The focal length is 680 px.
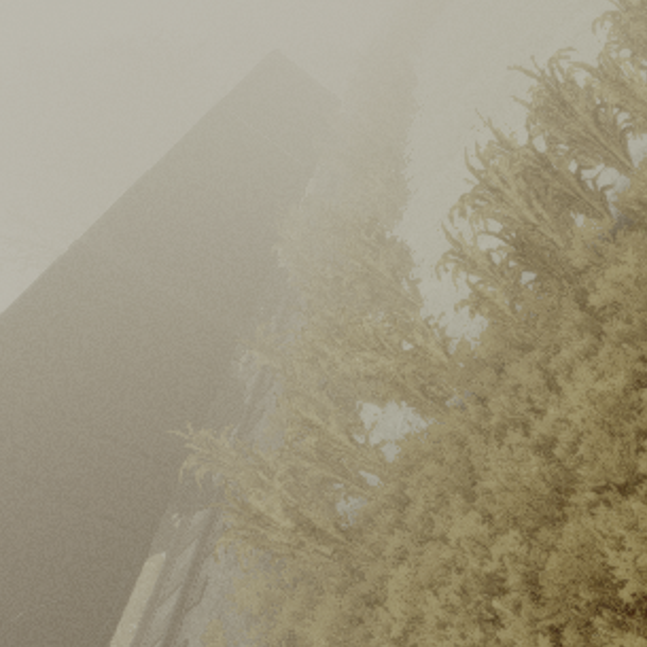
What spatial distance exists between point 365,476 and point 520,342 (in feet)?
13.5

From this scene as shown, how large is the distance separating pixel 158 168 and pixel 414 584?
1419cm

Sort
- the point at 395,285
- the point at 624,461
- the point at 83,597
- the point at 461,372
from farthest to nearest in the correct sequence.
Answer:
the point at 395,285 > the point at 83,597 > the point at 461,372 > the point at 624,461

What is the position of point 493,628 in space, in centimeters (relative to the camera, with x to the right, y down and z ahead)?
(151, 268, 592)

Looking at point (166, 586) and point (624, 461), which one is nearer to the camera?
point (624, 461)

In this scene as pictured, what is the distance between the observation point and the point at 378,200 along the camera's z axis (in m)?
17.9

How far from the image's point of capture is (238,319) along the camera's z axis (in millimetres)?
16344

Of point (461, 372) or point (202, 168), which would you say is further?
point (202, 168)

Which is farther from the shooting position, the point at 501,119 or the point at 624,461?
the point at 501,119

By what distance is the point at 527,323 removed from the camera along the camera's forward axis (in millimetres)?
7907

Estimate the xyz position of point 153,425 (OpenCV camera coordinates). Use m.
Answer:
(-2.75, 1.70, 12.54)

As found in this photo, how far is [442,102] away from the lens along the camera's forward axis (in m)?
23.2

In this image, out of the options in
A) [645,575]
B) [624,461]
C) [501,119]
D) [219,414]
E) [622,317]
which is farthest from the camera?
[501,119]

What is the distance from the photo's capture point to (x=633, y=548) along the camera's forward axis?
4.46 meters

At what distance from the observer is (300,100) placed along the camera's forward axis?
28.0m

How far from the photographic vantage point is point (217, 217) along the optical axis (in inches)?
719

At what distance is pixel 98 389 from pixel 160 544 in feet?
11.5

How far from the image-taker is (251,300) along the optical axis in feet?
54.6

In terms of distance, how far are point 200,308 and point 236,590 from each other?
7496mm
